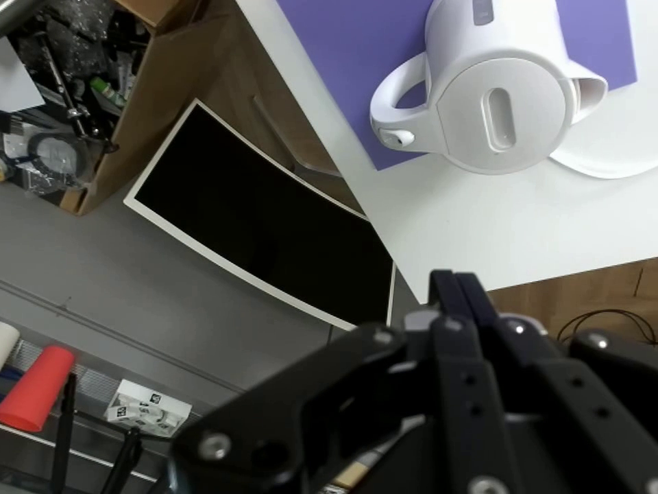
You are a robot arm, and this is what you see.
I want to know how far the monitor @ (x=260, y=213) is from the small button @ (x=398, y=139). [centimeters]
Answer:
I get 91.2cm.
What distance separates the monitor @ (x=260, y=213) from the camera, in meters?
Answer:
Roughly 1.305m from the viewpoint.
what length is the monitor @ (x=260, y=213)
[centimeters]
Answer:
Around 72.0cm long.
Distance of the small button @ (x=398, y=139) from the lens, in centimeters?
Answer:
It's roughly 44.3cm from the lens.
